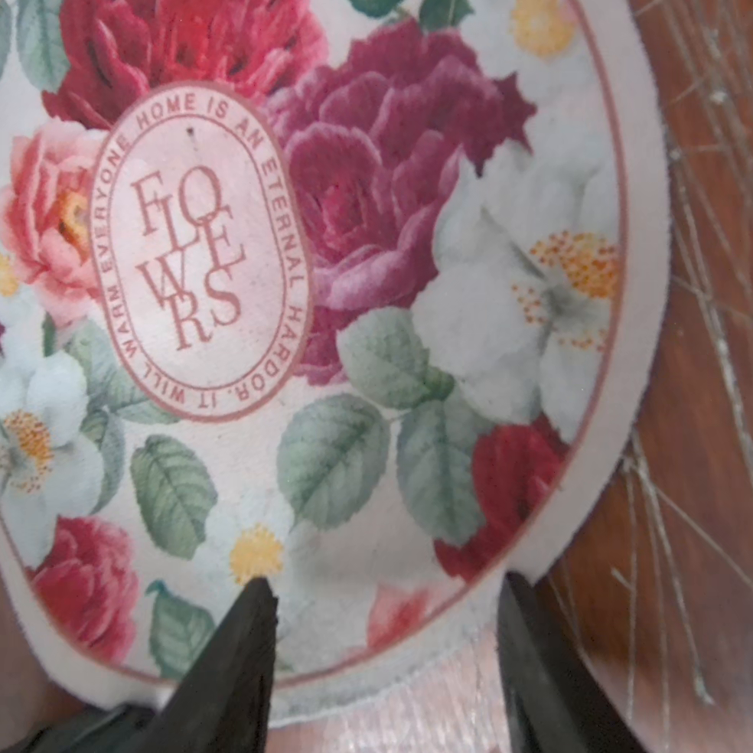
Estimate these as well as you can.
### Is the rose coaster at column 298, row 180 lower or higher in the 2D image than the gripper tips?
Higher.

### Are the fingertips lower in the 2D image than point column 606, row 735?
No.

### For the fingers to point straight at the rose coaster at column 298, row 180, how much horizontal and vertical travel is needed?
20 millimetres to the left, then 64 millimetres up.

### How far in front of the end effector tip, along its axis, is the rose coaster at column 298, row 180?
41 millimetres.

